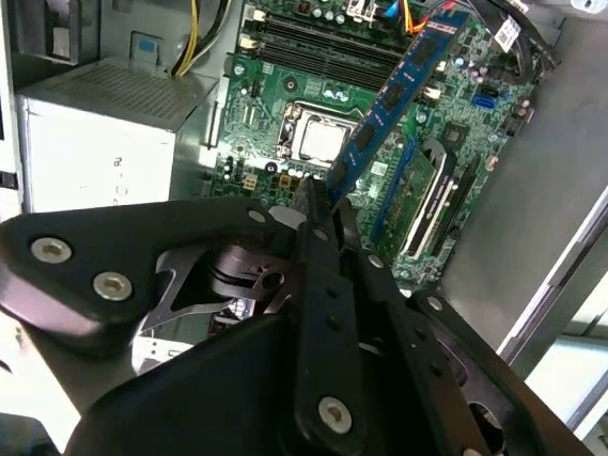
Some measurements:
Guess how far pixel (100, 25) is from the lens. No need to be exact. 33 centimetres
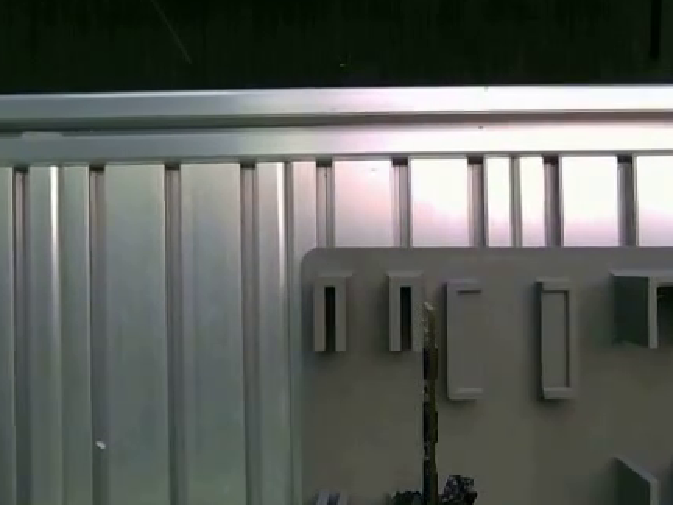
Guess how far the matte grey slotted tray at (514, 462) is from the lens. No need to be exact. 31 centimetres
